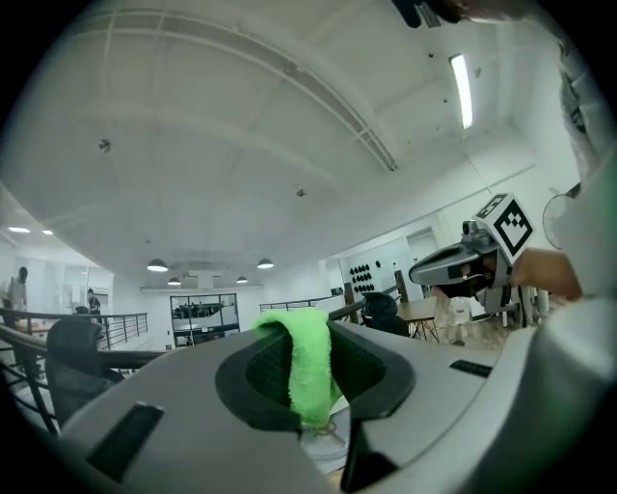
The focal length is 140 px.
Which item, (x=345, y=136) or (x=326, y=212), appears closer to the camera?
(x=345, y=136)

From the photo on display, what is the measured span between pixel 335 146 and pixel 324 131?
40.0 centimetres

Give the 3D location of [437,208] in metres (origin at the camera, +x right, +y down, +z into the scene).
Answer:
(2.519, -0.776, 2.297)

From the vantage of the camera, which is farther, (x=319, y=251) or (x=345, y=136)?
(x=319, y=251)

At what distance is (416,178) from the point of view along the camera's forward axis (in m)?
2.547

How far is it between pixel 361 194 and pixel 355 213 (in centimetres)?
52.3

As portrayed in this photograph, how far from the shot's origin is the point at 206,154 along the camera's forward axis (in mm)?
1997

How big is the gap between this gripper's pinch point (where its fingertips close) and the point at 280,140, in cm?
285.2

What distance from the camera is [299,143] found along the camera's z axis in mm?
2274

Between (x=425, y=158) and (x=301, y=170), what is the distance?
274.5 cm

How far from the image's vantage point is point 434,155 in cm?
222.4

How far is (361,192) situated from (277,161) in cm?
217.4

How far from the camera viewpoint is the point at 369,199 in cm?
332.6

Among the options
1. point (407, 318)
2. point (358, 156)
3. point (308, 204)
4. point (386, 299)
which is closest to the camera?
point (386, 299)

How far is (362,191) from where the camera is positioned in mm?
3452

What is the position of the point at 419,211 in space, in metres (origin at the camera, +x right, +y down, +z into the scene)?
(2.268, -0.749, 2.551)

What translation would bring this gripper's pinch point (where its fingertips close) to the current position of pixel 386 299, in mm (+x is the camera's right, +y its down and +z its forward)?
(465, 269, 710)

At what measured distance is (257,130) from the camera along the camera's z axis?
1896 millimetres

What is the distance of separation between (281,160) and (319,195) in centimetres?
148.7

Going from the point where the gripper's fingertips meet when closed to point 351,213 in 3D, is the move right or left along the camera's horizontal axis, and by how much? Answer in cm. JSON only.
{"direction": "right", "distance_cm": 106.7}

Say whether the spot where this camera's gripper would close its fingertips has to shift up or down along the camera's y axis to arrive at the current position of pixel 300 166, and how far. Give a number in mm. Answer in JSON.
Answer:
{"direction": "up", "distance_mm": 1716}

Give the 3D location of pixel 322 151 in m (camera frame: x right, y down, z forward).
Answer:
(0.240, -1.863, 2.518)

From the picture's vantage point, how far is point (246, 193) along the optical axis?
125.37 inches

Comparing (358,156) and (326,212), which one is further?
(326,212)

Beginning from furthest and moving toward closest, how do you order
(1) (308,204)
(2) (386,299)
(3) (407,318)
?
(1) (308,204) > (3) (407,318) > (2) (386,299)

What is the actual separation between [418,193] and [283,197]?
3146 mm

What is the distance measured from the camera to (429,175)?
2.351m
